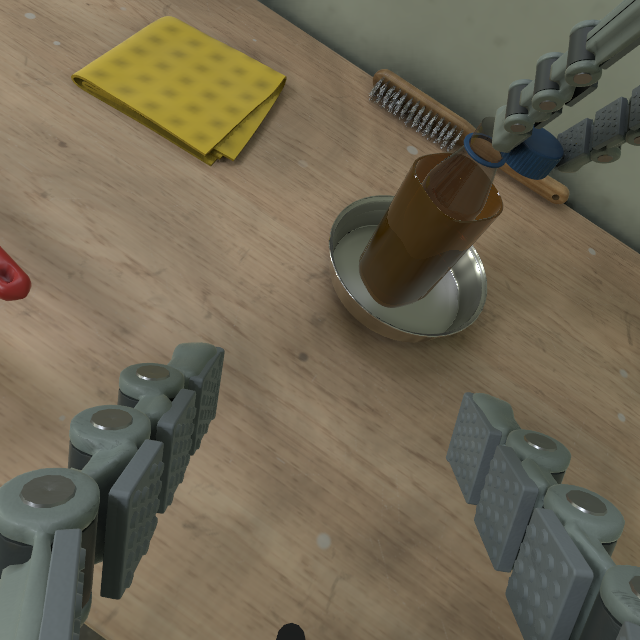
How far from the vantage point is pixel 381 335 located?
48.2cm

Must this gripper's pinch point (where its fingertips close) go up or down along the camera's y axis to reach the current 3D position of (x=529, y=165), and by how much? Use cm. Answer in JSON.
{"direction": "up", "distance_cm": 11.7}

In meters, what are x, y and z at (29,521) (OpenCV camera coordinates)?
(-0.041, 0.029, 0.079)

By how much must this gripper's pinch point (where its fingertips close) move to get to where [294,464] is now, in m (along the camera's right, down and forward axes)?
(-0.023, 0.075, 0.253)

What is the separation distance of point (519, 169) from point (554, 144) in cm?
2.6

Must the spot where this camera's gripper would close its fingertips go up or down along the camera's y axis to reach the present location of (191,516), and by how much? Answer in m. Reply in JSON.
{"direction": "down", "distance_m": 0.099}

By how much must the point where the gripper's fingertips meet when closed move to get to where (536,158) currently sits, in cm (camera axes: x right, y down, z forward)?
(11.7, -12.0, 16.3)

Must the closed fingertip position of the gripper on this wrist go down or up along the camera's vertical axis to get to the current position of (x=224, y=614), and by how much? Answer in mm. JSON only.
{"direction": "down", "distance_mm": 151}

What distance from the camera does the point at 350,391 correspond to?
0.444 m

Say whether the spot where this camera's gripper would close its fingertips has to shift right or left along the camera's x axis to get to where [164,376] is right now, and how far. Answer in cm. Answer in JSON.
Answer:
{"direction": "left", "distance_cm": 4.1}

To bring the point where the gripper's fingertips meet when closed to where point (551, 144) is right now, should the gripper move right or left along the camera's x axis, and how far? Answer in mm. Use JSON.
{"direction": "right", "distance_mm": 129}

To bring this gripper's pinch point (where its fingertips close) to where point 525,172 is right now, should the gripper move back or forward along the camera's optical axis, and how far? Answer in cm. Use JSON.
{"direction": "forward", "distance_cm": 17.1}

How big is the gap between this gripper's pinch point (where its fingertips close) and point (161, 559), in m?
0.252

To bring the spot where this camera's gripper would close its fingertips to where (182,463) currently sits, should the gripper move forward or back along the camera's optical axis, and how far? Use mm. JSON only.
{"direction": "back", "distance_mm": 21}

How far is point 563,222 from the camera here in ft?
2.124

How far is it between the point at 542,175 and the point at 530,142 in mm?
21

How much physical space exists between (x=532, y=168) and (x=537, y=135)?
0.069 feet

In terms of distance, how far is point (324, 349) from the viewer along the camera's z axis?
1.500ft

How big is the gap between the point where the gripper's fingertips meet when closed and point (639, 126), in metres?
0.233

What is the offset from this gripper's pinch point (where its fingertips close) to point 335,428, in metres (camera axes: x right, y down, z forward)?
(0.007, 0.054, 0.277)
